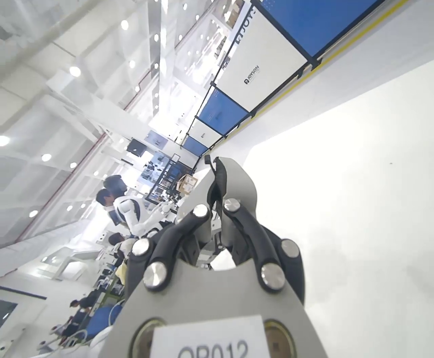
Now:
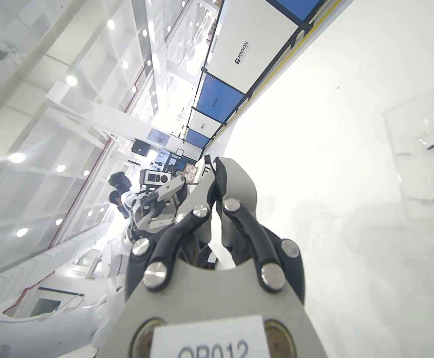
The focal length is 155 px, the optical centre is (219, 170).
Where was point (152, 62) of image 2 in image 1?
[159, 66]
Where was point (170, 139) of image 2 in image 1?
[167, 143]
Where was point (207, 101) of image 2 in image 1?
[211, 113]
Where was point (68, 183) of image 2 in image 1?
[51, 174]
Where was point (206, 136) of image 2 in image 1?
[204, 145]
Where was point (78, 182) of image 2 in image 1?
[62, 173]
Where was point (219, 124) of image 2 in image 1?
[219, 136]
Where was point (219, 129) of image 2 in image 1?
[219, 140]
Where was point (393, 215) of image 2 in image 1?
out of view
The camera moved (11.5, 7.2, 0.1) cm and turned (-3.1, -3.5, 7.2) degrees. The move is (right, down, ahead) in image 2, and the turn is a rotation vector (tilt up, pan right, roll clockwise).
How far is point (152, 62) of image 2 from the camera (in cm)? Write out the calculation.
Match in image 1: (159, 66)
Lens distortion: small
Without the rotation = (159, 66) rotated by (3.1, 3.5, -7.2) degrees = (155, 64)
Shift in x = 155 - 152 = 3 px, too small to triangulate
Depth by eye: about 536.4 cm
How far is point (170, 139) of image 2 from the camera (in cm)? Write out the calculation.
Match in image 1: (167, 143)
Lens distortion: small
Without the rotation = (167, 143) rotated by (3.1, 3.5, -7.2) degrees = (173, 141)
Shift in x = 173 - 170 = 3 px, too small to triangulate
Depth by eye: about 487.3 cm
